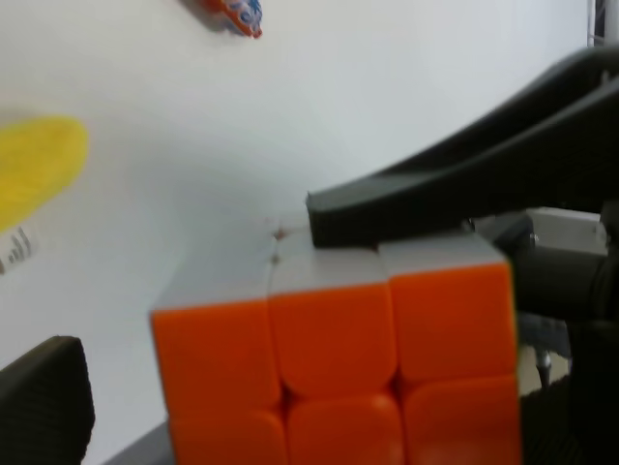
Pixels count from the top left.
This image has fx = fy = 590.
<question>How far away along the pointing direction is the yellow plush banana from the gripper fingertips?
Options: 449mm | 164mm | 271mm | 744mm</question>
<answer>164mm</answer>
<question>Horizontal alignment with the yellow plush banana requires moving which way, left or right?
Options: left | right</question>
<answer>left</answer>
